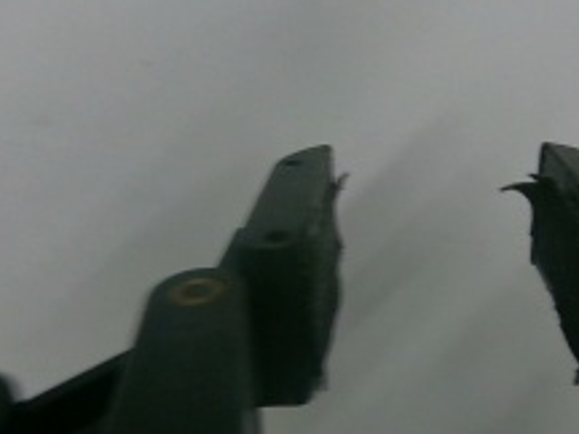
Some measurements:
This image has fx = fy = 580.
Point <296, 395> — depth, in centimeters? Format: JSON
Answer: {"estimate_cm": 8.1}
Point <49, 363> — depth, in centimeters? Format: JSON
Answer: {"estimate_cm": 15.6}
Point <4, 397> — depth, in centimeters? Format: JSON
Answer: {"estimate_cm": 6.5}
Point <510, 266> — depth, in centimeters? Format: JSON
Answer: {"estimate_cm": 15.3}
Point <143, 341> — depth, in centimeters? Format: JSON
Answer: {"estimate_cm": 6.8}
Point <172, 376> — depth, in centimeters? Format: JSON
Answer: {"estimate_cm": 6.3}
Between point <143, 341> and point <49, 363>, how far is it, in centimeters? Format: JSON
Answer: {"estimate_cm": 9.9}
